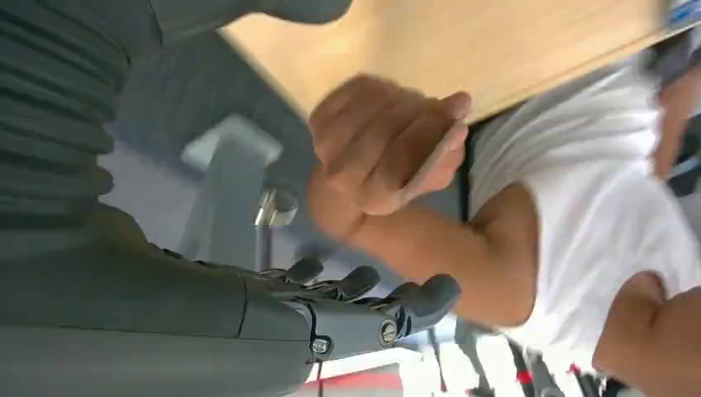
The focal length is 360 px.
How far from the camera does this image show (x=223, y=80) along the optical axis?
1263mm

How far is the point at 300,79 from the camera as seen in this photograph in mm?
402

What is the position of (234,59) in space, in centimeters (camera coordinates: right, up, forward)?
(-39.3, 47.6, 120.0)

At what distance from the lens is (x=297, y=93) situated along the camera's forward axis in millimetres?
417

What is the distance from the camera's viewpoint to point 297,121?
1.48m

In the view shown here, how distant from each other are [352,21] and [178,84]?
111.0 centimetres

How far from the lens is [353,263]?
2874 millimetres

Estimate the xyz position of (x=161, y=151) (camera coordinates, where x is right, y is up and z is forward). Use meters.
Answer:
(-0.806, 0.210, 1.514)

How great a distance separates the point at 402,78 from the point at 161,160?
4.756 ft

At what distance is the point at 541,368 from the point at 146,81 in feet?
6.37

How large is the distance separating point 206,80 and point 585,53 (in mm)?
1174

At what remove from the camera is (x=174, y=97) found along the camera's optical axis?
1290 millimetres

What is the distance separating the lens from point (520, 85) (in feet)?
1.47

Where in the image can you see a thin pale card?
(431, 167)

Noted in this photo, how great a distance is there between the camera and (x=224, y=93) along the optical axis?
130.8cm
